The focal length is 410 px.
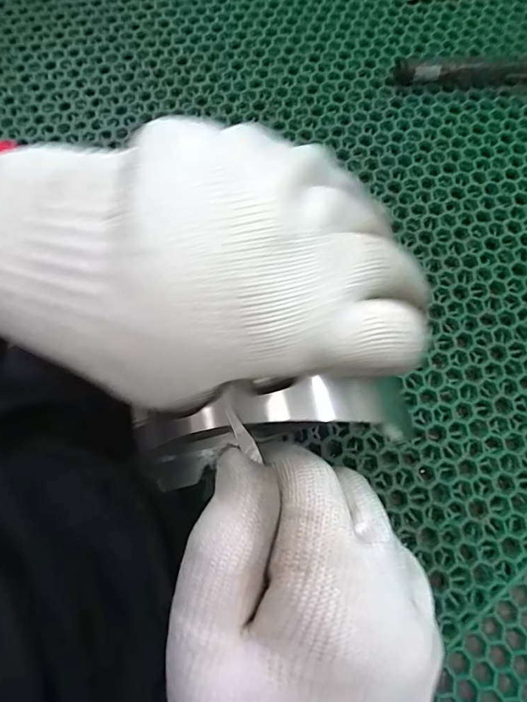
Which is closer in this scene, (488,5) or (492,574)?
(492,574)

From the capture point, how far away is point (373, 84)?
0.30 m

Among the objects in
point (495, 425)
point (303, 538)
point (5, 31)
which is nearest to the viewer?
point (303, 538)

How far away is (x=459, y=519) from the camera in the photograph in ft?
0.75

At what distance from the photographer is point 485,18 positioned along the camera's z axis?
12.56 inches

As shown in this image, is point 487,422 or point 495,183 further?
point 495,183

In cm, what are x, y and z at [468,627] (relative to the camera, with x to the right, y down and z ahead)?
(10.3, 13.9, 21.6)

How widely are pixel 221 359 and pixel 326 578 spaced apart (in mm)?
64

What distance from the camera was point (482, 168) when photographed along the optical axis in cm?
28.4

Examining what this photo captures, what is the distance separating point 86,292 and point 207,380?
0.04 m

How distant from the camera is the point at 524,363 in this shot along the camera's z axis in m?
0.25

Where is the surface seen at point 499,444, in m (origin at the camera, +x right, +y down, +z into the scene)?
(0.133, 0.053, 0.238)

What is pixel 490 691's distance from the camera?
212 mm

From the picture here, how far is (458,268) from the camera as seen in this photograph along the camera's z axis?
265 mm

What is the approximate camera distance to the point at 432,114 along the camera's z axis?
297 millimetres

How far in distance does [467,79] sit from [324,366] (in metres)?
0.31

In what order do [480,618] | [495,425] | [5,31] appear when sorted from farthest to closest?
[5,31], [495,425], [480,618]

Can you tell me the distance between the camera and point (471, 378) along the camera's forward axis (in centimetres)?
24.8

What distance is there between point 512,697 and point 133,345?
0.25 meters

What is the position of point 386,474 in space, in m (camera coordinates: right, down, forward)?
(0.068, 0.068, 0.232)

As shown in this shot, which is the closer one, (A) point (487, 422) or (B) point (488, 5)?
(A) point (487, 422)

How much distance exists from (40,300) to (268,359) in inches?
2.49

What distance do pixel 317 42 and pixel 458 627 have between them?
1.307 feet
